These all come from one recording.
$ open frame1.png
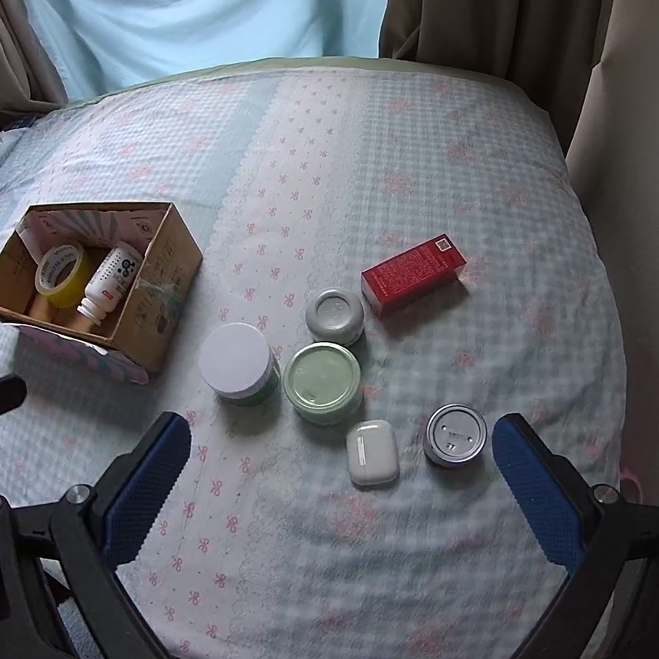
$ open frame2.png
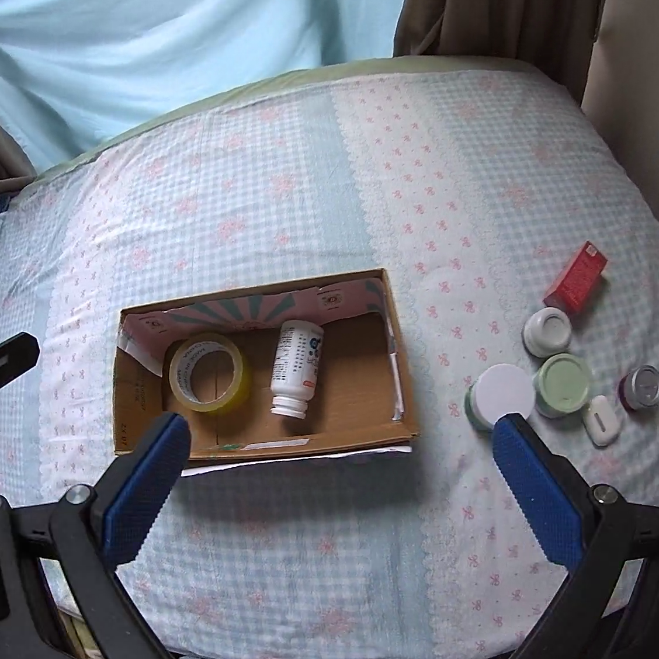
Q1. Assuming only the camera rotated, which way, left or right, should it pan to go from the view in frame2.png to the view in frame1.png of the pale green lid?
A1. Right.

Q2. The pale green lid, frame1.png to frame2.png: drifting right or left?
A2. Right.

